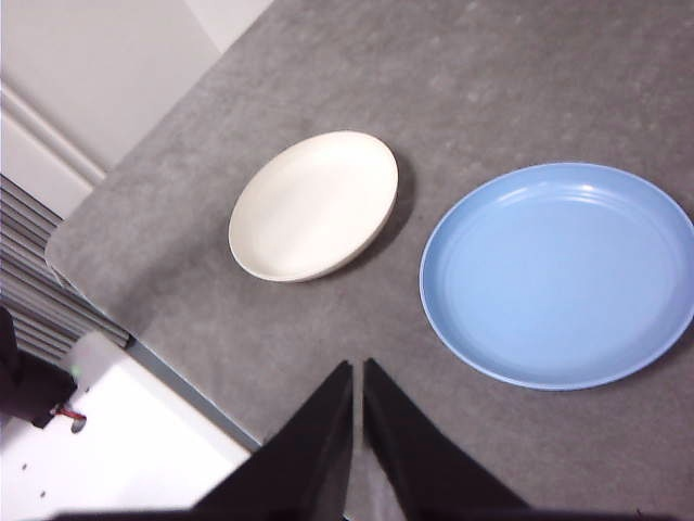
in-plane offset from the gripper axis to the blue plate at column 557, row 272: 15.8 centimeters right, 7.8 centimeters down
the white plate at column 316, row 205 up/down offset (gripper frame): 6.9 centimeters down
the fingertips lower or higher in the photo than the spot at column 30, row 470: Higher
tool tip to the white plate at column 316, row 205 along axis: 42.3 centimeters
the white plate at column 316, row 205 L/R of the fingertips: Left
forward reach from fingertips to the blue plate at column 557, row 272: 25.0 centimeters
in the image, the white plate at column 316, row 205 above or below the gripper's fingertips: Above
